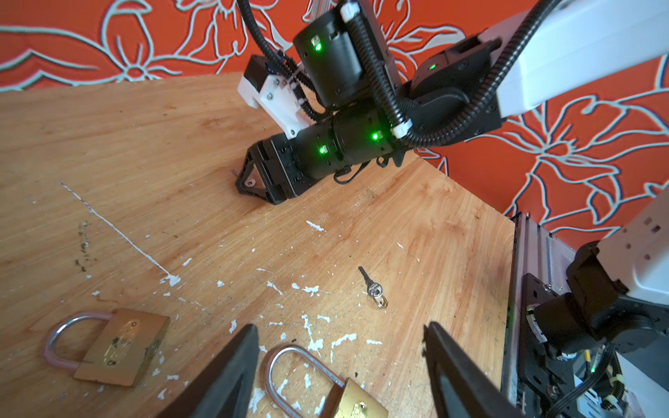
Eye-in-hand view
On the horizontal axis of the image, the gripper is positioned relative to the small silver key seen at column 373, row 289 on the left.
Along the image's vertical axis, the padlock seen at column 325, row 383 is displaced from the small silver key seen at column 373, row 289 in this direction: down.
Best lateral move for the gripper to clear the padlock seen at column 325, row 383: right.
